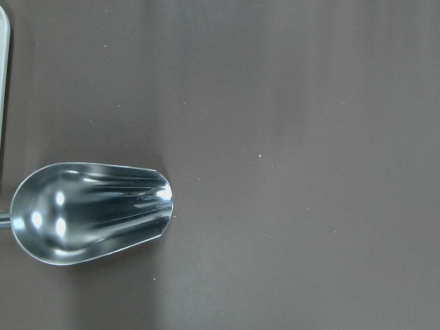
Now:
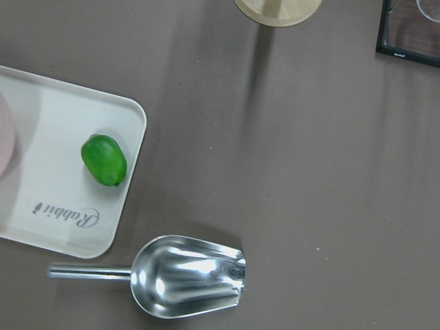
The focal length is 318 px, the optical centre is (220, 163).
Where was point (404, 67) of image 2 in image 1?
out of view
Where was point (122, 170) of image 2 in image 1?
out of view
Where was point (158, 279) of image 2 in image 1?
[59, 219]
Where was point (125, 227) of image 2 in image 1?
[12, 164]
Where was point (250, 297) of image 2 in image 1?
[182, 224]
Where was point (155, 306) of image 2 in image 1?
[55, 252]
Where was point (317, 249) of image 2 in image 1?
[260, 156]
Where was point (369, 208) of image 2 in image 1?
[319, 96]
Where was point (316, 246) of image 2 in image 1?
[258, 153]
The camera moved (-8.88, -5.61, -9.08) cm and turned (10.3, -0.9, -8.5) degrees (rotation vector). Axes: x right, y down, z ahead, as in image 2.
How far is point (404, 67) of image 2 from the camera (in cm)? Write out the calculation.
Same point in image 1: out of view, so can't triangulate
Depth ≈ 48.2 cm
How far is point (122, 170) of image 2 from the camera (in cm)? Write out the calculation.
Same point in image 1: out of view, so can't triangulate
Depth ≈ 40.1 cm
